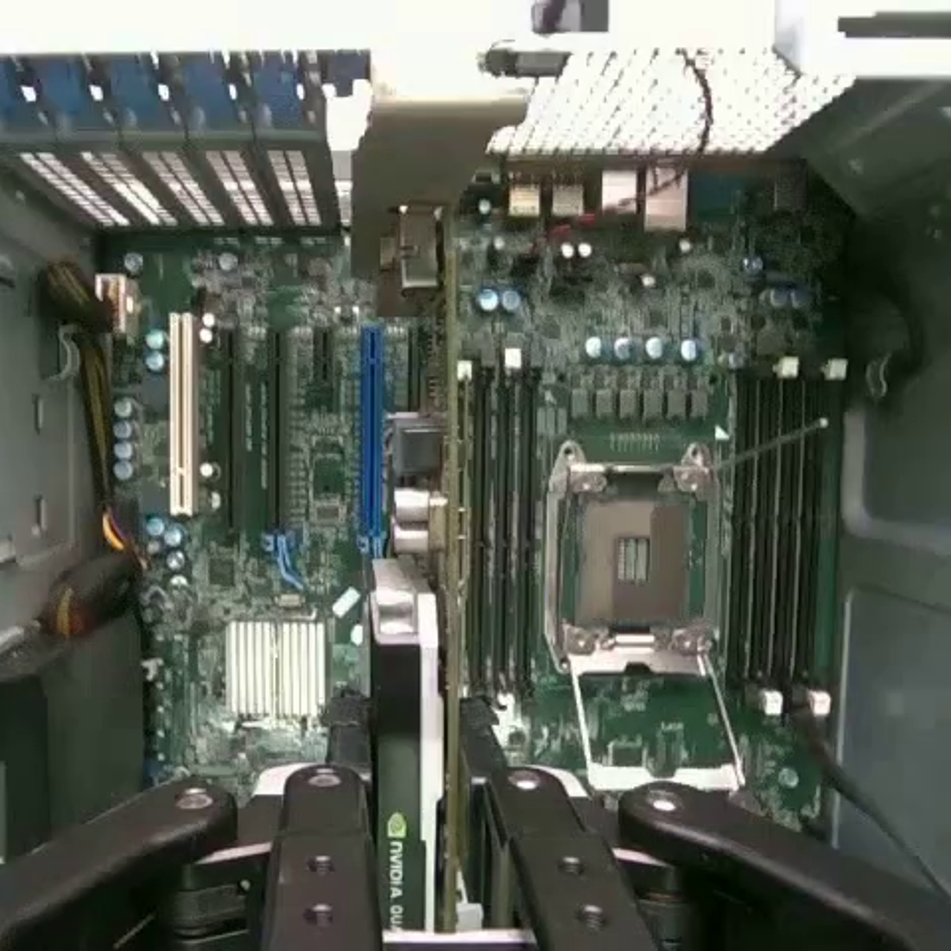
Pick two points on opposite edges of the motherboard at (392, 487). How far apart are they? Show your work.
Real span ≈ 32.0 cm
Edge pixels: (117, 480), (836, 499)
Span in the image = √((836 − 117)² + (499 − 480)²) = 719 px
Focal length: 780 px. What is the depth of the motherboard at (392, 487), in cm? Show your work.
Distance from the camera = focal length × real span / span in the image = 780 × 32.0 / 719 = 34.7 cm
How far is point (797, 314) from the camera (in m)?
0.340
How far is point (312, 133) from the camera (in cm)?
23.6
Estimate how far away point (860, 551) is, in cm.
33.2
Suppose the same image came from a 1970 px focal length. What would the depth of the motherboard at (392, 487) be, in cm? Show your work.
Distance from the camera = focal length × real span / span in the image = 1970 × 32.0 / 719 = 87.7 cm
